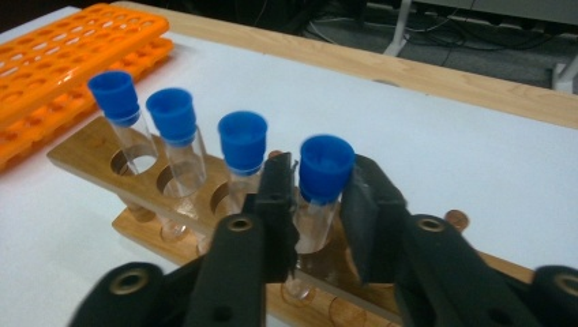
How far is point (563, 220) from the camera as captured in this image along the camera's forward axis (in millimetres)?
208

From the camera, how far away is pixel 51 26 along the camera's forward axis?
342mm

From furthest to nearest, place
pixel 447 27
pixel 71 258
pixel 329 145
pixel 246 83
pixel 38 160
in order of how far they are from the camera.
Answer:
pixel 447 27
pixel 246 83
pixel 38 160
pixel 71 258
pixel 329 145

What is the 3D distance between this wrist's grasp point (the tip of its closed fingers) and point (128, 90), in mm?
82

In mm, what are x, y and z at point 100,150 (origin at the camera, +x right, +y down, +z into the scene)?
(-96, -6, 150)

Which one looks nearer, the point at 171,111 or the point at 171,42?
the point at 171,111

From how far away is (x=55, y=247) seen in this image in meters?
0.209

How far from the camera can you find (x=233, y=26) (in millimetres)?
482

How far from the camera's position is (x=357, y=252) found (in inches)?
3.19

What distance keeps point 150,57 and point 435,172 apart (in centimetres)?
32.6

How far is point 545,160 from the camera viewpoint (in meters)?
0.244

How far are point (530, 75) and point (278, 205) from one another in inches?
71.35

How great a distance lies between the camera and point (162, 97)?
110 mm

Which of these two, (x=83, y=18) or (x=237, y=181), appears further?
(x=83, y=18)

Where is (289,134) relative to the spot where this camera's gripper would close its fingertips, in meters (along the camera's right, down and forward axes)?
(-0.008, -0.034, 0.164)

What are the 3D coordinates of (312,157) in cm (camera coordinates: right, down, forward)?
(0.6, -0.2, 7.8)

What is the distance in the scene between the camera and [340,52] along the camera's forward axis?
414 millimetres

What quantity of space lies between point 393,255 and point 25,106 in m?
0.310

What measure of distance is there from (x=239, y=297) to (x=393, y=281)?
46 mm

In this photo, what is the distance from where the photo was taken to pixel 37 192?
242 mm

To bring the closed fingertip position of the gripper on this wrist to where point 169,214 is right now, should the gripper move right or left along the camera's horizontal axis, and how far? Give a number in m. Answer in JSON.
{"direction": "left", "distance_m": 0.060}

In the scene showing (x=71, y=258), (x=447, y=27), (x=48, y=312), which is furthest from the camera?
(x=447, y=27)

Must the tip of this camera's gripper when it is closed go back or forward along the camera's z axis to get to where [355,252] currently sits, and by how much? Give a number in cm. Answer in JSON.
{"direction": "back", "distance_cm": 2.9}

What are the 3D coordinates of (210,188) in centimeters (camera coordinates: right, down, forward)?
(-3.4, 1.1, 13.1)

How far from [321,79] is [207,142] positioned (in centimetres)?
14.7

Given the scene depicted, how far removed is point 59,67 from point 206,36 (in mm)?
227

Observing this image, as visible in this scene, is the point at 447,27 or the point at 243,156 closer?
the point at 243,156
